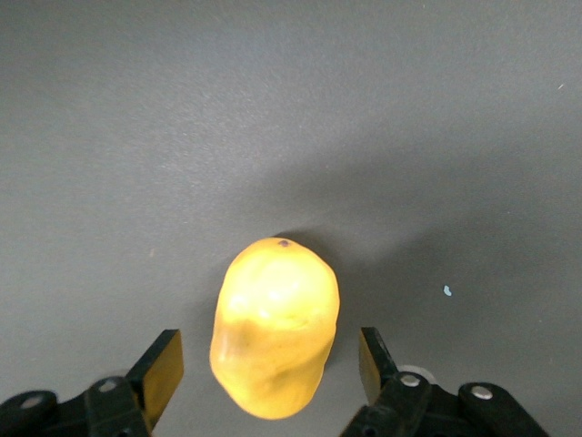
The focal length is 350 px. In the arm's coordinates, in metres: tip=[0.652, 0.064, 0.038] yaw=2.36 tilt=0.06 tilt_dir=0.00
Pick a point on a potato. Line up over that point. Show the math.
Potato: pixel (276, 319)
Spot straight below the gripper: (271, 355)
Offset right in the image ≈ 0.004 m
Offset up in the image ≈ 0.021 m
Image right, in the arm's axes = (cos(yaw), sin(yaw)) = (cos(2.36), sin(2.36)) = (-0.710, 0.704)
Image up, in the arm's axes = (-sin(yaw), cos(yaw)) = (-0.704, -0.710)
Move = offset right × image right + offset up × image up = 0.004 × (-0.710, 0.704) + 0.021 × (-0.704, -0.710) = (-0.018, -0.012) m
New position = tip + move = (0.652, 0.064) + (-0.018, -0.012) = (0.634, 0.052) m
Distance to move = √((-0.018)² + (-0.012)²) = 0.022 m
Already lined up (within 0.02 m)? 0.022 ≥ 0.02, so no
